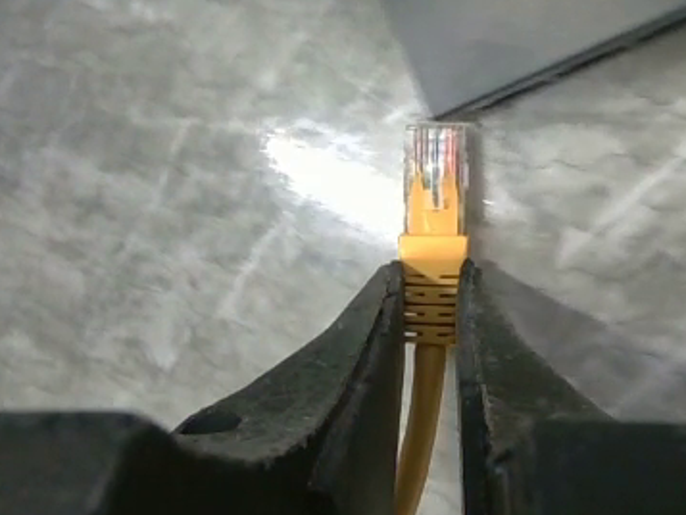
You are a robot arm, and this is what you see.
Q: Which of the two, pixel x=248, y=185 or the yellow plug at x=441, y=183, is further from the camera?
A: Pixel x=248, y=185.
